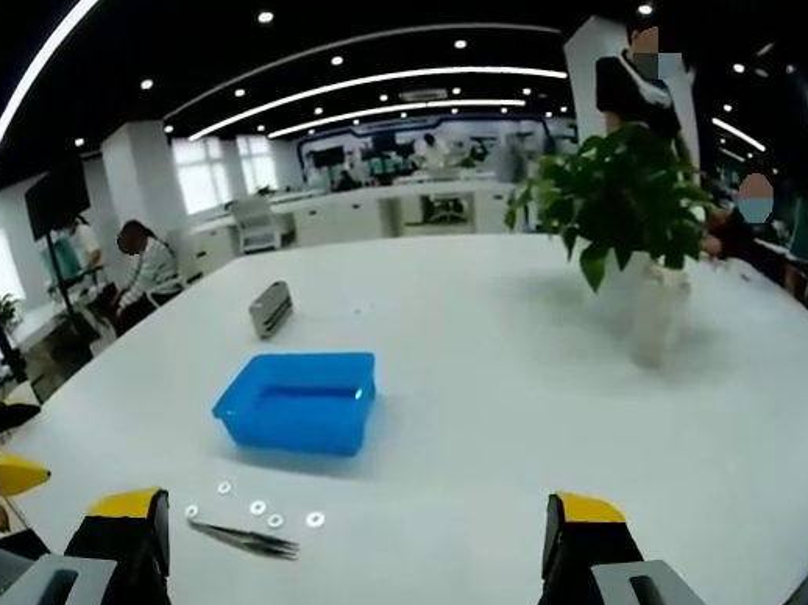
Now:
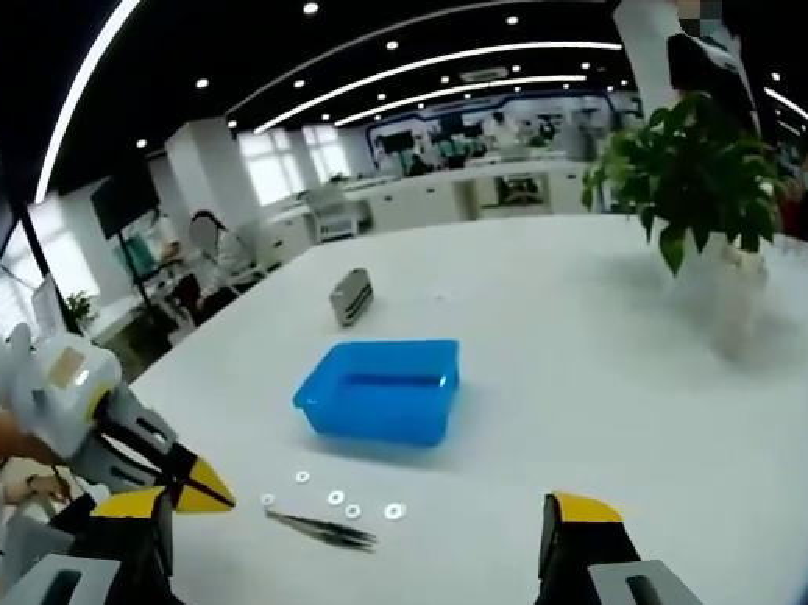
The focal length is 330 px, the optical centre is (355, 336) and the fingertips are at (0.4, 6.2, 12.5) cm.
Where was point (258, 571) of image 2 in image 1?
[186, 582]
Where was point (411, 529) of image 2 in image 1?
[331, 537]
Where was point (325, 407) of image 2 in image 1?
[244, 418]
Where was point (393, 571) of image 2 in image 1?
[315, 578]
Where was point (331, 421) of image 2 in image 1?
[251, 432]
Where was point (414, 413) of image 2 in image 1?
[331, 424]
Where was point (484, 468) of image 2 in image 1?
[402, 476]
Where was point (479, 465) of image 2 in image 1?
[398, 473]
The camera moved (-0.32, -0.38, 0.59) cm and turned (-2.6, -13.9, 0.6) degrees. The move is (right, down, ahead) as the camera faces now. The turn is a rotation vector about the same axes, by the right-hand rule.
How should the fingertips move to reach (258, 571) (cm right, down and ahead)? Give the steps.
Same point in image 1: (186, 582)
Lens distortion: too large to triangulate
Estimated depth ~ 23.4 cm
Right of the camera ~ -8.8 cm
Down from the camera ~ 21.3 cm
From the fingertips = (right, down, depth) - fingertips = (-8.8, 21.3, 23.4) - (0.4, 6.2, 12.5) = (-9.2, 15.1, 10.9) cm
Between the fingers? no
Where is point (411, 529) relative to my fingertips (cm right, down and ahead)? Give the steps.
Same point in image 1: (331, 537)
Lens distortion: large, but it has little effect on this depth
Corrected for the turn = (331, 537) rotated by (2.6, 13.9, -0.6) degrees = (413, 519)
Shift in y = 519 - 529 = -10 px
Pixels from centre = 519 - 336 = 183 px
Depth = (focal length * move down - pixels from centre * move ahead) / shift = (330 * (-0.38) - 183 * 0.59) / (-10) = (-125.4 - 107.97) / (-10) = -233.37 / (-10) = 23.3 cm
Right of the camera ~ 4.5 cm
Down from the camera ~ 15.7 cm
From the fingertips = (right, down, depth) - fingertips = (4.5, 15.7, 23.3) - (0.4, 6.2, 12.5) = (4.1, 9.5, 10.8) cm
Between the fingers? no
